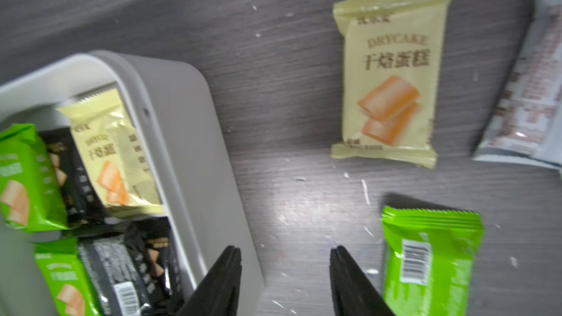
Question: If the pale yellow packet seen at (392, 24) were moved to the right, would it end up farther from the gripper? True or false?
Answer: True.

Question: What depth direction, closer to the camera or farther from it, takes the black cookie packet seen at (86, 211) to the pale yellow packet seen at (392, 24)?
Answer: Closer.

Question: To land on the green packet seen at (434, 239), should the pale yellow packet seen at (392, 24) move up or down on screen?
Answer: Down.

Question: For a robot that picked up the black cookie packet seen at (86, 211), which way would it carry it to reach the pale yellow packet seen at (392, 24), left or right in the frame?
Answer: Right.

